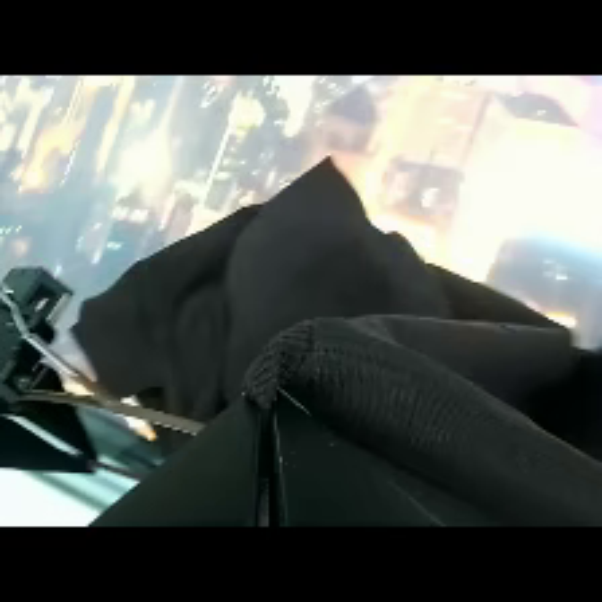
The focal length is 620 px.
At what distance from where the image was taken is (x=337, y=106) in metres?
0.55

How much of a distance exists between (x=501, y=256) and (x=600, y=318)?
0.09m

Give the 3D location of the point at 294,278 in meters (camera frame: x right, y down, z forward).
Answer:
(0.023, -0.039, 0.430)

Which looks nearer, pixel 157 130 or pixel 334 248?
pixel 334 248

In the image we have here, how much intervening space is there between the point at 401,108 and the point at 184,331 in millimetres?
269

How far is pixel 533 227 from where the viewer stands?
1.600 ft

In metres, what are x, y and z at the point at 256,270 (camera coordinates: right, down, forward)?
(-0.004, -0.046, 0.439)

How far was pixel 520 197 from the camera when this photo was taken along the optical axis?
1.620ft

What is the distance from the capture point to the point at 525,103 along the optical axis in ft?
1.64

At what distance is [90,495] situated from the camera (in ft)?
1.76

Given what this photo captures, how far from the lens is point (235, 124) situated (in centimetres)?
57.7

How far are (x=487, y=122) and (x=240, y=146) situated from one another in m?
0.22

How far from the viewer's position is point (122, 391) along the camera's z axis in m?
0.53

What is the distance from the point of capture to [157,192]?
58.9cm

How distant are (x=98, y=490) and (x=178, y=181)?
0.957 ft

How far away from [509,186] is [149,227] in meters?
0.32

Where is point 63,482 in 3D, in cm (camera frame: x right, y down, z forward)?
(-17.5, 13.1, 54.5)

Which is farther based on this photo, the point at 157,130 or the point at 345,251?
the point at 157,130

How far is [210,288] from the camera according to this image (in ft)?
1.60

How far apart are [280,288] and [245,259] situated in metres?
0.04
